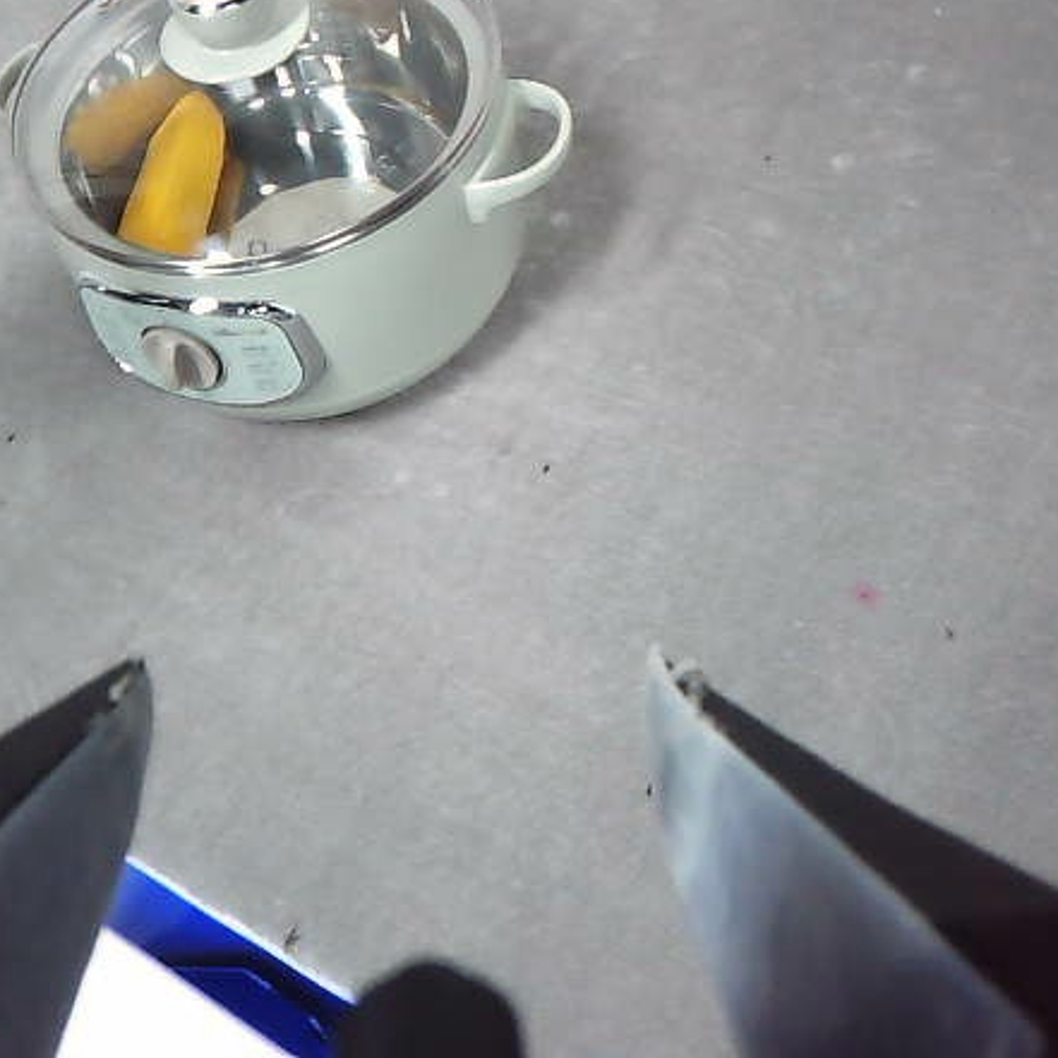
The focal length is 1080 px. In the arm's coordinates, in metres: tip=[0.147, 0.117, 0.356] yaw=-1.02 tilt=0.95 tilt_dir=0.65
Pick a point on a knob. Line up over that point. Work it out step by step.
Knob: pixel (185, 361)
Going straight down, the gripper lands at: (525, 1028)
Gap right in the image ≈ -0.140 m
Gap up in the image ≈ 0.265 m
Image right, in the arm's axes = (cos(yaw), sin(yaw)) = (cos(-1.02), sin(-1.02)) = (0.523, -0.852)
Image up, in the arm's axes = (-sin(yaw), cos(yaw)) = (0.852, 0.523)
Move = gap right * image right + gap up * image up = -0.140 * (0.523, -0.852) + 0.265 * (0.852, 0.523) = (0.153, 0.258) m
Target = tip + move = (0.147, 0.117) + (0.153, 0.258) = (0.300, 0.375) m
Distance to move = sqrt(0.153^2 + 0.258^2) = 0.300 m
Lined up before moving (within 0.02 m)? 0.300 >= 0.02, so no
